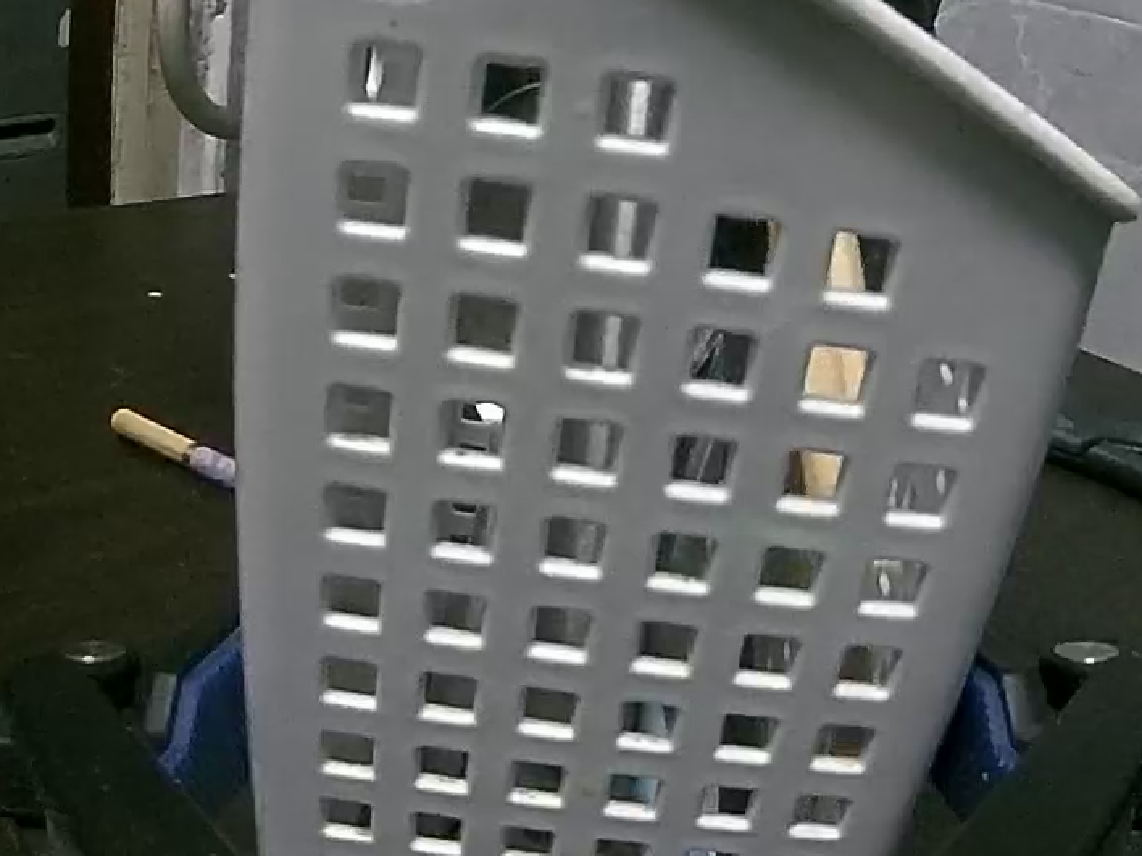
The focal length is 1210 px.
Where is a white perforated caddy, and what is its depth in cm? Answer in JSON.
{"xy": [618, 623], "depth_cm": 10.0}
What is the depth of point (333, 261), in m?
0.09
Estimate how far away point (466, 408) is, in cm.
9.6
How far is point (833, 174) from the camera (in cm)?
8.5
